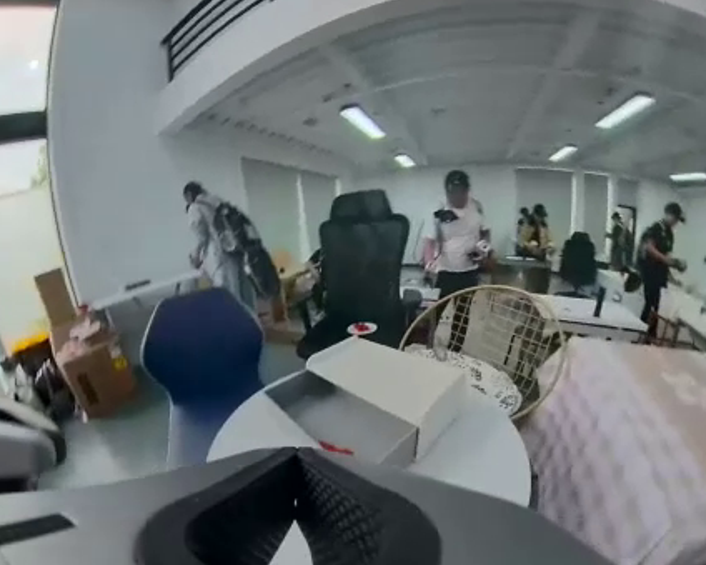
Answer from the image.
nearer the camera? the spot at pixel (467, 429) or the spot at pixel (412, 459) In this photo, of the spot at pixel (467, 429) and the spot at pixel (412, 459), the one closer to the camera is the spot at pixel (412, 459).
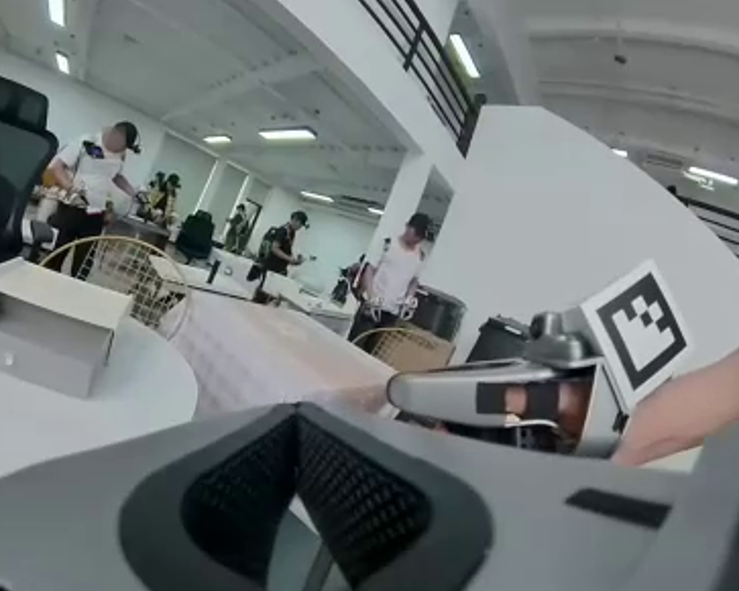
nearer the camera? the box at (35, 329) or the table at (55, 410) In this photo, of the box at (35, 329) and the table at (55, 410), the one closer to the camera is the table.
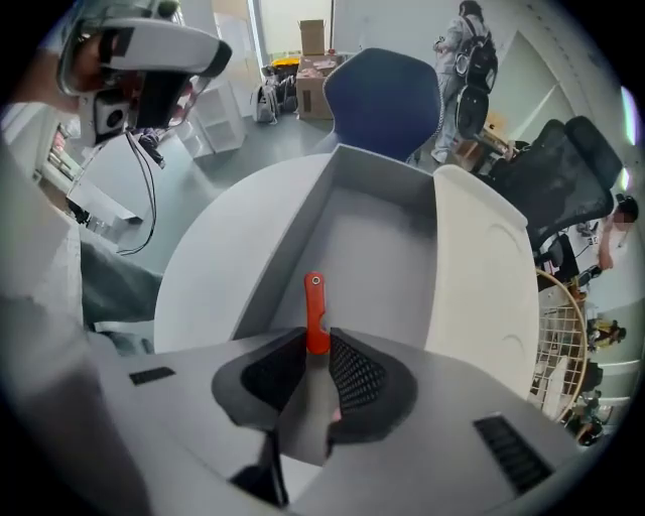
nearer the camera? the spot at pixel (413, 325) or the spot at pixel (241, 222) In this photo, of the spot at pixel (413, 325) and the spot at pixel (241, 222), the one closer to the camera is the spot at pixel (413, 325).
